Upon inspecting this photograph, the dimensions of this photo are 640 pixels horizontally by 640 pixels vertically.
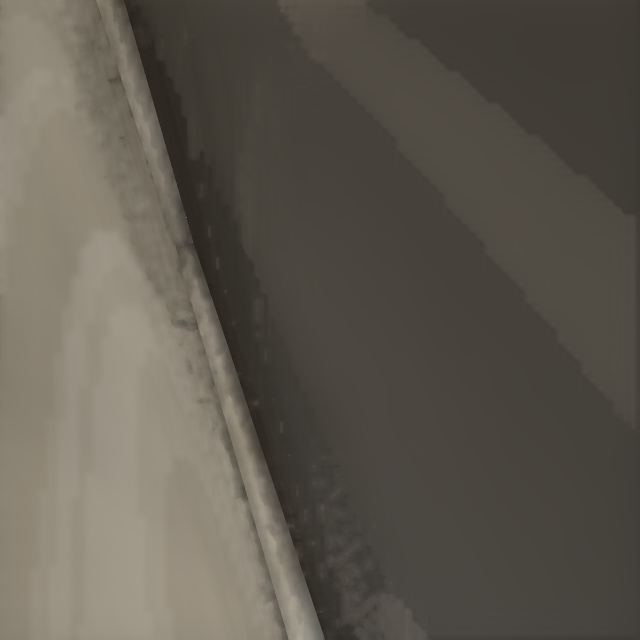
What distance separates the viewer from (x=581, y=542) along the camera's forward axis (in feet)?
0.345

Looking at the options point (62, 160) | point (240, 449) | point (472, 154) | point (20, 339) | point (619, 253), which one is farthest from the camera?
point (240, 449)

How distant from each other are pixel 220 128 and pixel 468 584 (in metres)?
0.389

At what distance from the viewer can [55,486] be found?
117 millimetres

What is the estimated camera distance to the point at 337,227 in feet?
0.664

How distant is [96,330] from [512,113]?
0.578ft

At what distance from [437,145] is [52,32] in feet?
1.186

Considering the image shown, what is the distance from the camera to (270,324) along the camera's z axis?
0.513 meters

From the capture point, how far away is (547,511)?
0.114 metres

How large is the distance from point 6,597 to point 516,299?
10.2cm

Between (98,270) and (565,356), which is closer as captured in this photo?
(565,356)

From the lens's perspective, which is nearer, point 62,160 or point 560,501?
point 560,501

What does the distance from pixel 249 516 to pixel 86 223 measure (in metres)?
1.282

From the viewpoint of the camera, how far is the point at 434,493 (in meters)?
0.184

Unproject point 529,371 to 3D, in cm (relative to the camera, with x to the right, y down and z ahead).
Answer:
(4.2, 1.0, 10.5)

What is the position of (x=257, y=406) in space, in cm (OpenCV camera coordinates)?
(-15.5, 21.4, 129.7)

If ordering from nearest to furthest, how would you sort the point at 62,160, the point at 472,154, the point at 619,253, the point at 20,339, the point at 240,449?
the point at 619,253 → the point at 472,154 → the point at 20,339 → the point at 62,160 → the point at 240,449

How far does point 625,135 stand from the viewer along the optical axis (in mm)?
68

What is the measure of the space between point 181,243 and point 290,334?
2598 mm

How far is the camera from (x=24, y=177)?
171 mm

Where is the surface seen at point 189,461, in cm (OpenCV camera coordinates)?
(-9.8, 10.6, 39.4)

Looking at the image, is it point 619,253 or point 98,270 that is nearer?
point 619,253

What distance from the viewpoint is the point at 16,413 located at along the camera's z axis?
0.108 metres
